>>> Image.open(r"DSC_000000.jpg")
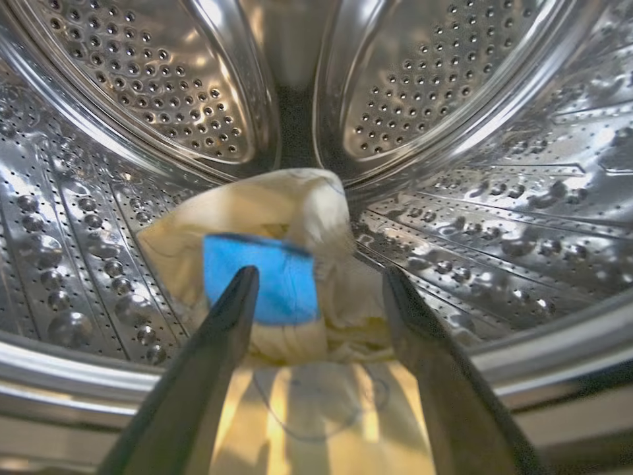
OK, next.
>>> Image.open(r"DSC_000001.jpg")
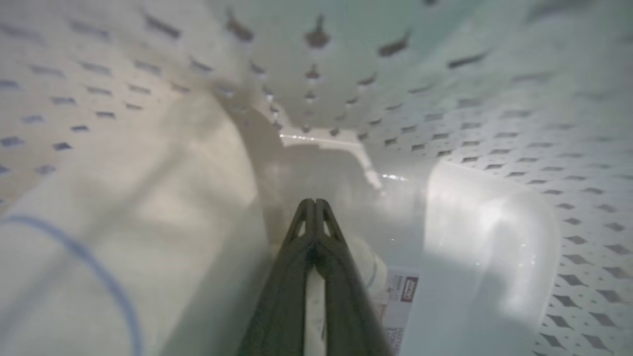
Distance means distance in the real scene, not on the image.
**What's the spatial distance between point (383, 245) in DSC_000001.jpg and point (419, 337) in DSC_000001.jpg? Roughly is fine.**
57 millimetres

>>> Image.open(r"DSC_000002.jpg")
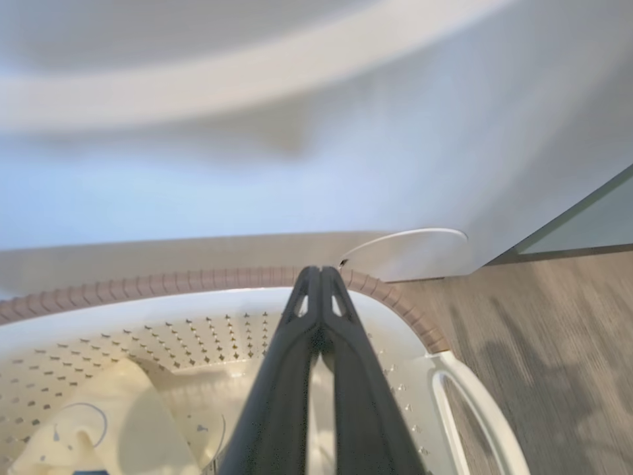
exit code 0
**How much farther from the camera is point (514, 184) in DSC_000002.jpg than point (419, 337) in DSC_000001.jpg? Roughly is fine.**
49 millimetres

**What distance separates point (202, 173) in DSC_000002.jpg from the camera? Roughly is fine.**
142 millimetres

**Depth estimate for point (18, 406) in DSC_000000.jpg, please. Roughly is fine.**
108 millimetres

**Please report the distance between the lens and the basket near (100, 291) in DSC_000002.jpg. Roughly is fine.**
169 millimetres

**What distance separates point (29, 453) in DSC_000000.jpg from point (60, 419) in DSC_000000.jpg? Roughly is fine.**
12 millimetres

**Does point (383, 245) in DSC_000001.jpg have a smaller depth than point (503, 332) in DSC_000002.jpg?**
yes

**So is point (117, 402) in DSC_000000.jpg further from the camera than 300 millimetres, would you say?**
no

